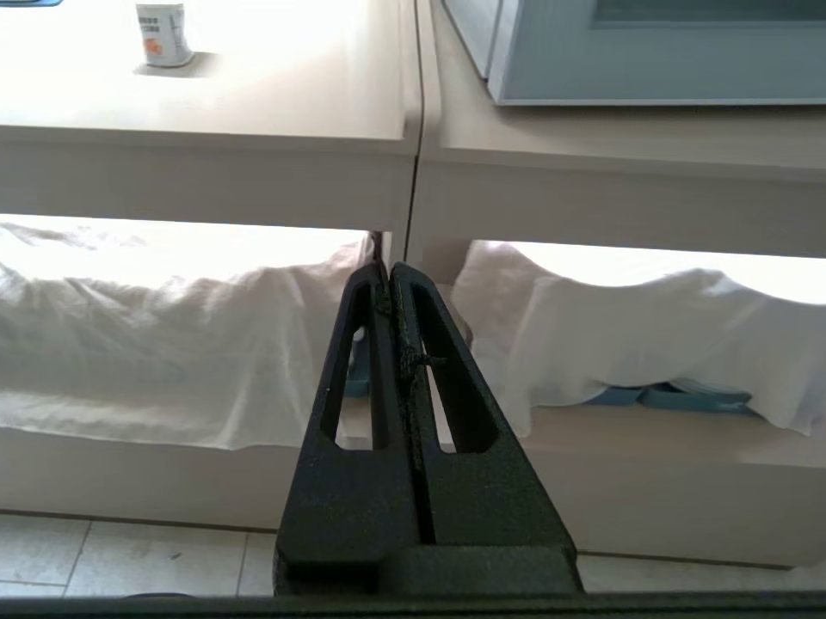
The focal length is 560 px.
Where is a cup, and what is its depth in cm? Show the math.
Position in the image: (162, 32)
Edges: (142, 39), (183, 31)
Size in pixels = √((183 - 142)² + (39 - 31)²) = 42 px
Physical size ≈ 4.1 cm
Distance = focal length × physical size / size in pixels = 560 × 4.1 / 42 = 54.7 cm
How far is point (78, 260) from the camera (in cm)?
83.5
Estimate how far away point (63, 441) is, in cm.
91.3
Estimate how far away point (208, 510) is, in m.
1.080
